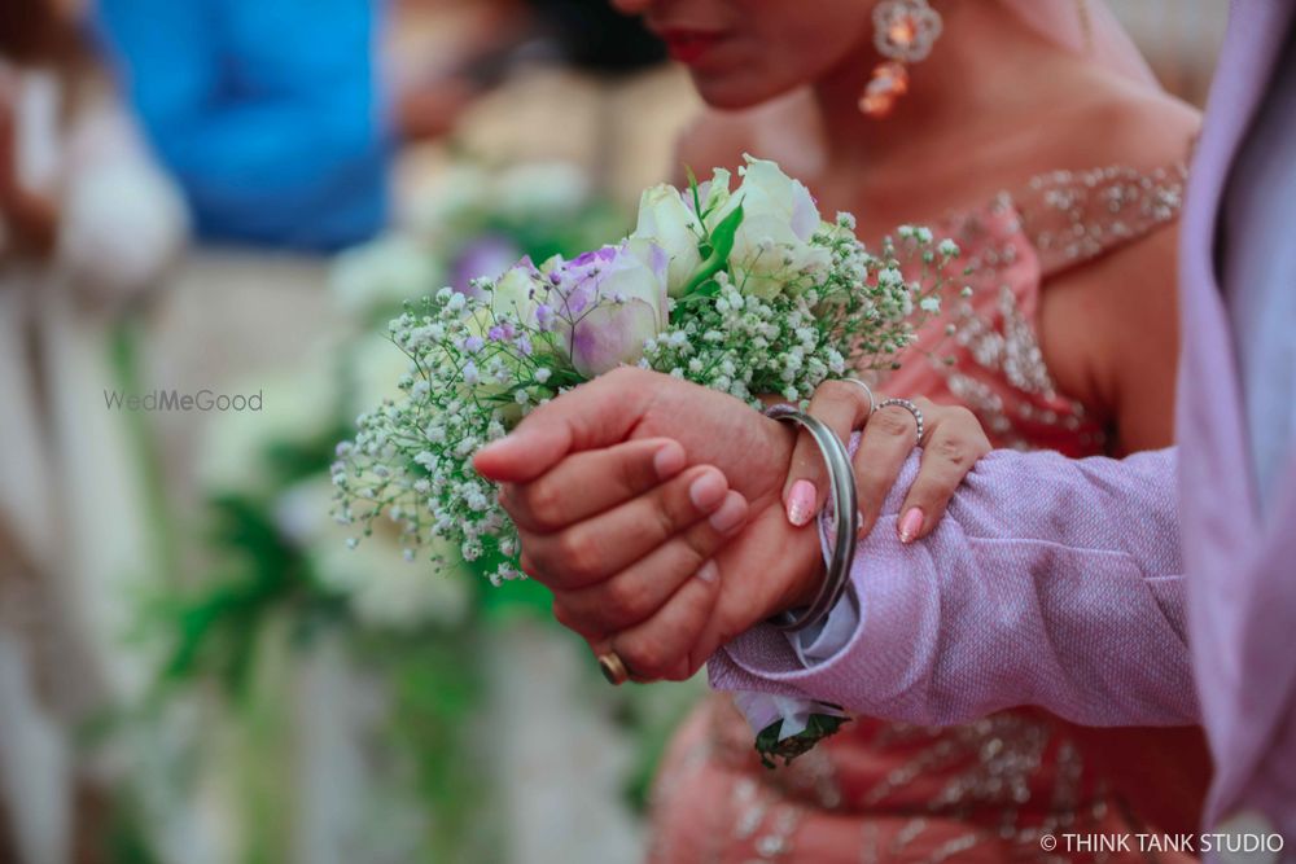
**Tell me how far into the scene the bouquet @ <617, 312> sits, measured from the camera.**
Somewhere near 784 mm.

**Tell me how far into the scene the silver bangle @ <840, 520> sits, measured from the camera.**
Somewhere near 773 mm.

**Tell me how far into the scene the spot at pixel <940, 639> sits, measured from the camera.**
Somewhere near 799 mm.

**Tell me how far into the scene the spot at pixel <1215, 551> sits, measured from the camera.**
Somewhere near 709 mm.

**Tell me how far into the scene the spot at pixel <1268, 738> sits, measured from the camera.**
Somewhere near 702 mm.

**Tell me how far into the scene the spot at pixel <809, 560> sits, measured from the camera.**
Somewhere near 783 mm.

